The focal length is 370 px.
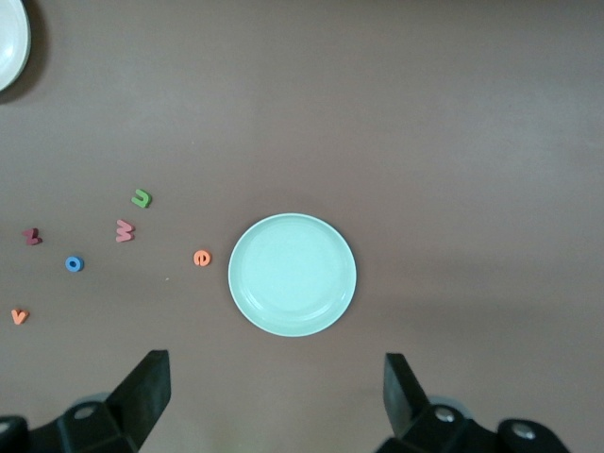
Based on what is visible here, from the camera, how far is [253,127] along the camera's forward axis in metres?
0.554

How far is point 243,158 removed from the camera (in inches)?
22.12

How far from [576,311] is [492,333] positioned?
5.45 inches

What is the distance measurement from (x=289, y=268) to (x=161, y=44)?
388 millimetres

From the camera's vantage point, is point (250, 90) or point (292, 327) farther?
point (292, 327)

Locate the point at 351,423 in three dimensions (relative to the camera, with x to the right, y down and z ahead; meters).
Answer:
(0.082, 0.340, 0.632)

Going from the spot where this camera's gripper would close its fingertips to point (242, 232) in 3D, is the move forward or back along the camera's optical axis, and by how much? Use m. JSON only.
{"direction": "forward", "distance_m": 0.417}

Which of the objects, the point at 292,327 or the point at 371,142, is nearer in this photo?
the point at 371,142

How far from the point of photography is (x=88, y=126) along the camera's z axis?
22.04 inches

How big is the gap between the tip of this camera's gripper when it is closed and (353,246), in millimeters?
427

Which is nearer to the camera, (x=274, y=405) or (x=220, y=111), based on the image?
(x=220, y=111)

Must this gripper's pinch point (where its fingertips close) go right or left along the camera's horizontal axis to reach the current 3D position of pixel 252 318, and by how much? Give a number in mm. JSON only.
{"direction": "left", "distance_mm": 72}

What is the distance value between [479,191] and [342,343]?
1.079ft

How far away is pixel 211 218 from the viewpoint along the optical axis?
1.899 feet

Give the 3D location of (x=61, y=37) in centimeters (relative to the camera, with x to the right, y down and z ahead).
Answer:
(-36.2, -28.5, 54.0)

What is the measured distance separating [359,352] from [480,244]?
263mm

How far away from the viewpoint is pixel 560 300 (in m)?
0.586

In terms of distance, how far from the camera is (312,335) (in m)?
0.607

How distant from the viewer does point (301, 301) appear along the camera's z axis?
1.949 feet

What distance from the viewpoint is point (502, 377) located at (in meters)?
0.609

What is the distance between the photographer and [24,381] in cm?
63.5

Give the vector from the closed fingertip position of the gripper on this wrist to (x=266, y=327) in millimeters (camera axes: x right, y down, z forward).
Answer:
(-50, 99, 422)

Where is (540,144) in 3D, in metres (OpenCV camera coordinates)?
(0.357, -0.126, 0.547)

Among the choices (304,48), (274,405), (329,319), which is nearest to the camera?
(304,48)

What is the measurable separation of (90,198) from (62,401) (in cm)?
37.0

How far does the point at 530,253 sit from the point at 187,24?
0.632 metres

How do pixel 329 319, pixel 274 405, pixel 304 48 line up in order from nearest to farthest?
pixel 304 48 → pixel 329 319 → pixel 274 405
